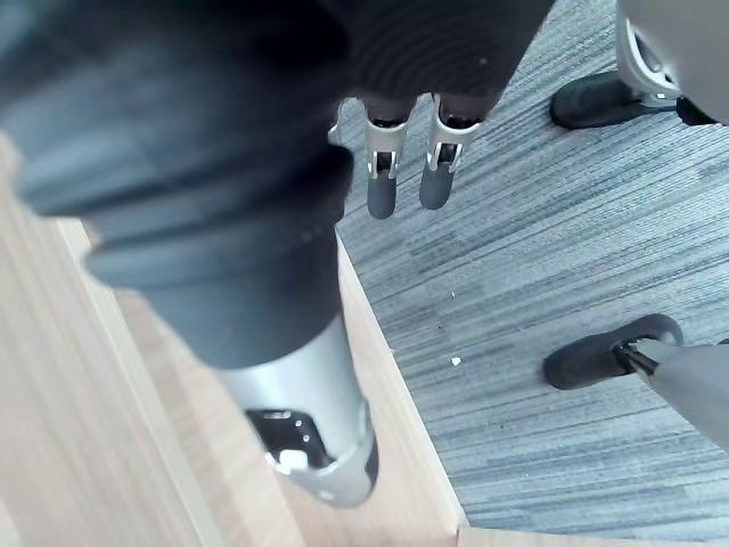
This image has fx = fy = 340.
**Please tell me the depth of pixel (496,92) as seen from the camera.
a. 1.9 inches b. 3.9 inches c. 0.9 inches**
b

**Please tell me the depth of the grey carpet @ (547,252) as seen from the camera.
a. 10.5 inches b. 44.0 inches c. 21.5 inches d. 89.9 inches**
c

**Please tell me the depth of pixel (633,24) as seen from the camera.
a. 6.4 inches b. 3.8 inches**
a

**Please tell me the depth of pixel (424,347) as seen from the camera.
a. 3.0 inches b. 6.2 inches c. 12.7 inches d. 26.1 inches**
d

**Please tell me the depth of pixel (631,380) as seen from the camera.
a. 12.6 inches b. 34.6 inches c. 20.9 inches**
c

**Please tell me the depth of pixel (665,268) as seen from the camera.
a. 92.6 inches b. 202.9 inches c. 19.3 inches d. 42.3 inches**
c

